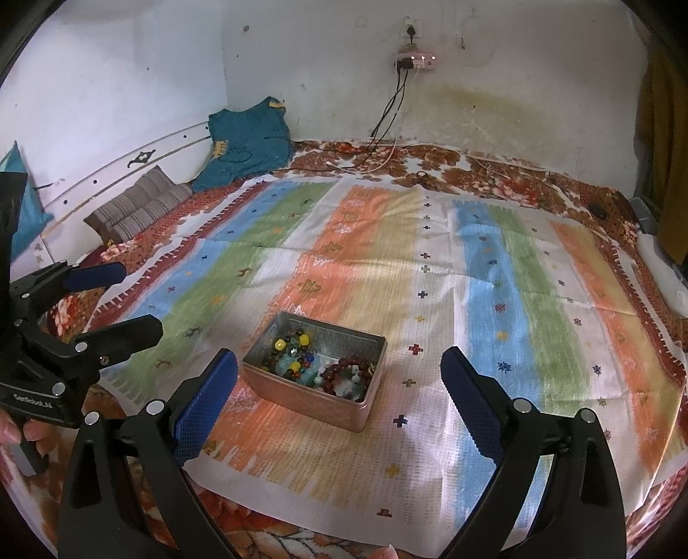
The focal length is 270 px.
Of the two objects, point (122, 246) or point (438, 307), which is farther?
point (122, 246)

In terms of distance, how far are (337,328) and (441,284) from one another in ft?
0.73

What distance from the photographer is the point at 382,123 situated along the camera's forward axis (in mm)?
985

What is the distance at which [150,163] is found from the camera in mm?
791

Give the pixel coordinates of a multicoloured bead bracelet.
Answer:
(293, 351)

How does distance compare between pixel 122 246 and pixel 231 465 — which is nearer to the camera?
pixel 231 465

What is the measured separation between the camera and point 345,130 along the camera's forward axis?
3.470 feet

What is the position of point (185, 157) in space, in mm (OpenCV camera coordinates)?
(-712, -560, 940)

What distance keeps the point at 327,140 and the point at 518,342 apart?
1.12m

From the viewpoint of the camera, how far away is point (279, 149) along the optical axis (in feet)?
3.26

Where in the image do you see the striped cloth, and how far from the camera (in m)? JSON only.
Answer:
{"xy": [430, 280], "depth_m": 0.443}

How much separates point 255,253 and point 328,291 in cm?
18.2

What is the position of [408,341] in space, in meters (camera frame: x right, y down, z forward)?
(0.090, 0.083, 0.354)

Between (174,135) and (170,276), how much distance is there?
2.749 ft

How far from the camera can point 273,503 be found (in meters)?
0.17

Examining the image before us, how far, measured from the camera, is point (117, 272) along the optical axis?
155 millimetres

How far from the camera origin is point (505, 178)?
0.80 meters

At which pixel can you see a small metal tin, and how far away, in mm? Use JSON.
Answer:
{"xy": [301, 402], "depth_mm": 252}

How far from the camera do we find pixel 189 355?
0.33 metres

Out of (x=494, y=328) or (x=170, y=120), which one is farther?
(x=170, y=120)
